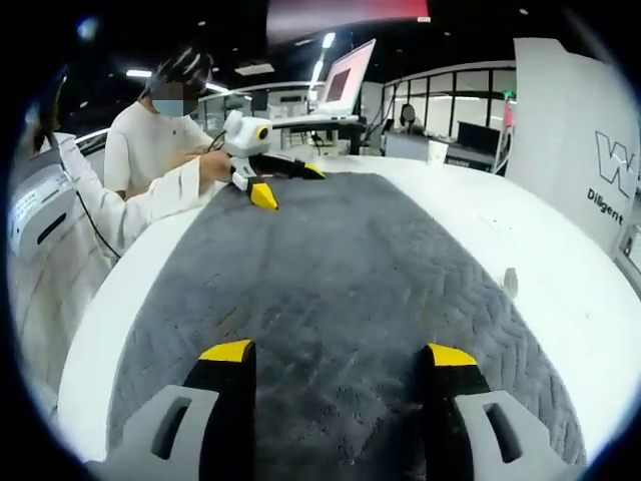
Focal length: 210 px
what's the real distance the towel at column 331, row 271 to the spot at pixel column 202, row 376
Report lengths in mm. ~131 millimeters
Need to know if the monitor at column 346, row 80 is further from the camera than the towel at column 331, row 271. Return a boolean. true
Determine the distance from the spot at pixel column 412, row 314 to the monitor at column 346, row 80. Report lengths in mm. ~641 millimeters
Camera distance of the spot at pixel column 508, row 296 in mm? ~149 millimeters
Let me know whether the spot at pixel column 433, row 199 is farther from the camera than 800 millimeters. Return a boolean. false
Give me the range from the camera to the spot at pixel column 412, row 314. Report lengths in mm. ~142 millimeters
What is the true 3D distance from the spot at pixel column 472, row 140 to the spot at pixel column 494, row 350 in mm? ~3902 millimeters
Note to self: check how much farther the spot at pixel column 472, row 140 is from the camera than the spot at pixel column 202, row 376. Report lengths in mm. ~2588 millimeters
